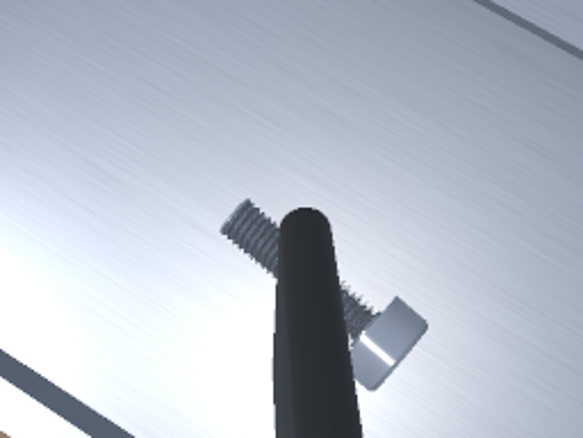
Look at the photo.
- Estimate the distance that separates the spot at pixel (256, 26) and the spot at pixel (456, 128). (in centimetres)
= 4.0
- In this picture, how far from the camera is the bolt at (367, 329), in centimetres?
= 20.5
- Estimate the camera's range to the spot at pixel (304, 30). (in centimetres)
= 22.1
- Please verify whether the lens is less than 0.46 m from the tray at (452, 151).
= yes
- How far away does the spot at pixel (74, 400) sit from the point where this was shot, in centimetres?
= 22.8
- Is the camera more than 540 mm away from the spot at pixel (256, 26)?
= no
